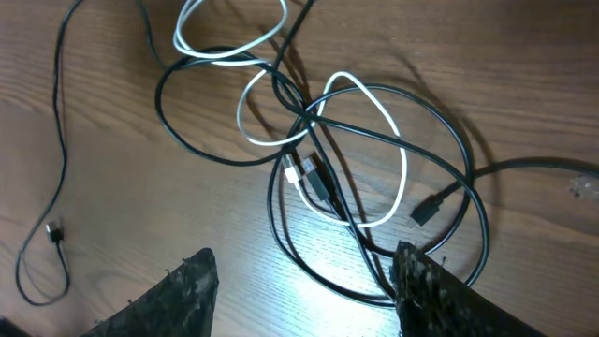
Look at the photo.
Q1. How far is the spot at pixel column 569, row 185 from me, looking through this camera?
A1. 206 mm

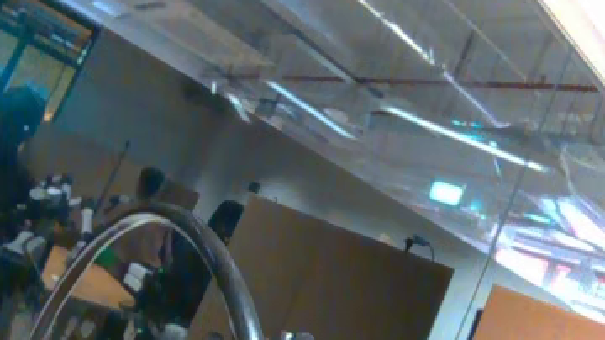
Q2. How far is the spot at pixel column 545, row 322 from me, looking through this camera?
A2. 974 mm

